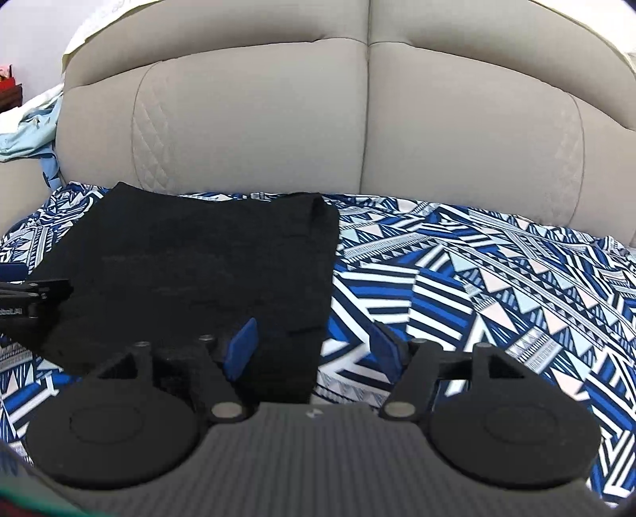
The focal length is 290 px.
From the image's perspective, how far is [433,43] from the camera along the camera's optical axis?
338mm

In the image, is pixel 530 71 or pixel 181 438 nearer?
pixel 181 438

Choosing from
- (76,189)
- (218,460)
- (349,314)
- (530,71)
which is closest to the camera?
(218,460)

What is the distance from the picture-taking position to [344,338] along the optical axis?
19.5 cm

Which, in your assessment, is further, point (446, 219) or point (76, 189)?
point (76, 189)

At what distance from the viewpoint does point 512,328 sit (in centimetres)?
18.9

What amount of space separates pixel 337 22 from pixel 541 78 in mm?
342

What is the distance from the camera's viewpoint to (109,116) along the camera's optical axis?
0.396 m

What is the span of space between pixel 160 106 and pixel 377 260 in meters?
0.395

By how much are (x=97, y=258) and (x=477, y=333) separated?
32.8 cm

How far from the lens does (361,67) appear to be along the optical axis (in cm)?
37.0

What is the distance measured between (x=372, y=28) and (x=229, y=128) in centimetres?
27.4

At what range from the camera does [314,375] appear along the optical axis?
0.161 metres

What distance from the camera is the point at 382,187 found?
0.416 metres

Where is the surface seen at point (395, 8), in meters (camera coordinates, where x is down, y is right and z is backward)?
(-0.377, 0.124, -0.328)

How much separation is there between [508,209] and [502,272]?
190mm

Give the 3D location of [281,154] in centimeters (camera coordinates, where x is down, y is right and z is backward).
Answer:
(-13.9, -4.6, -39.8)

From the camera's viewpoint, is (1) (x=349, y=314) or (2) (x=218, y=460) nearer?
(2) (x=218, y=460)

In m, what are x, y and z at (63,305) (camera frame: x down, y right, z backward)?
(0.042, -0.206, -0.177)

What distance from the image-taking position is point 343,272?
246 millimetres

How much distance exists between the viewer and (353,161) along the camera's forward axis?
1.324 ft

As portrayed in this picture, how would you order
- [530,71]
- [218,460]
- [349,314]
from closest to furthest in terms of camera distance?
1. [218,460]
2. [349,314]
3. [530,71]

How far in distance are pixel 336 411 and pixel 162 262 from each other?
21.0cm
